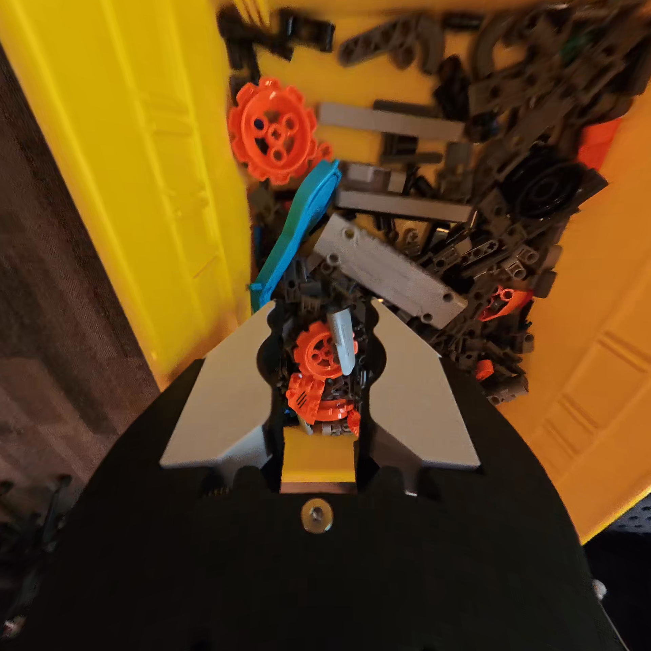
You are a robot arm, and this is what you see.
Please report the distance between the lens and the yellow plastic bin @ 148,169.
A: 5.3 cm B: 7.7 cm
B: 7.7 cm
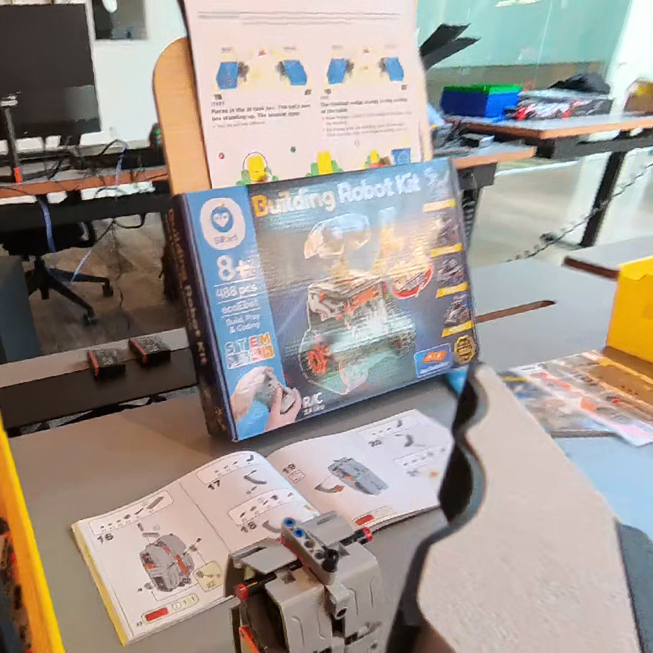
Please report the distance between the lens and the grey brick assembly @ 304,619.
A: 24.3 cm B: 8.1 cm C: 14.0 cm
A: 24.3 cm
